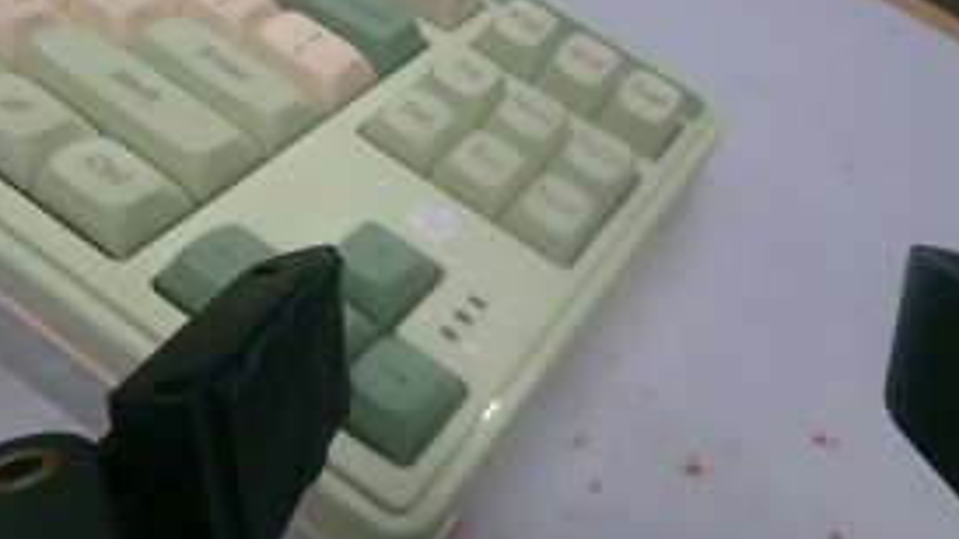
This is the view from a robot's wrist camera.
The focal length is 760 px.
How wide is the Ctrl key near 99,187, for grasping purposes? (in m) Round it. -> 0.02 m wide.
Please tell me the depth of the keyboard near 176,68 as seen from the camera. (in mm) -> 163 mm from the camera.
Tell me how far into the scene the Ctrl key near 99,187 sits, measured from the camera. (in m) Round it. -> It's about 0.14 m away.
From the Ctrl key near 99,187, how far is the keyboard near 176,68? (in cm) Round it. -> They're about 4 cm apart.
